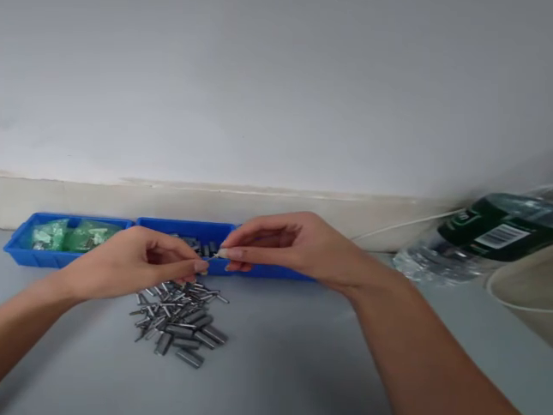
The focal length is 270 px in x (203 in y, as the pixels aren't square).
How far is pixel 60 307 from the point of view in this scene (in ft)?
0.49

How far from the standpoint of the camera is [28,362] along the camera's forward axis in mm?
174

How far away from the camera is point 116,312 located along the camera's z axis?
255mm

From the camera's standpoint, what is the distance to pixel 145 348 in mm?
233

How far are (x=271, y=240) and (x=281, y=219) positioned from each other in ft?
0.14

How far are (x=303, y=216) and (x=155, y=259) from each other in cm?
15.1

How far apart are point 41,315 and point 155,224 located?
234mm

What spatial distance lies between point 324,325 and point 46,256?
0.36 meters

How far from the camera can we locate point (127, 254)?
18.9 centimetres

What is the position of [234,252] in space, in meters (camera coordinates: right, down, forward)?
(-0.035, 0.053, 0.250)

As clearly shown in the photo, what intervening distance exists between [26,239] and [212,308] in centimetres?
27.2

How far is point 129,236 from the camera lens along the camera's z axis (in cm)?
20.1

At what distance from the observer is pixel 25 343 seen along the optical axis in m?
0.14

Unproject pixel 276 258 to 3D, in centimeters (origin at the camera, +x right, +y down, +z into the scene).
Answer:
(0.1, 5.8, 24.7)

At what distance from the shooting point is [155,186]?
328mm

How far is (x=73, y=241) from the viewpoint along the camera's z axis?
0.28 meters

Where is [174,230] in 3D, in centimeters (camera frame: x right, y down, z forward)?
(-14.1, 4.1, 37.5)
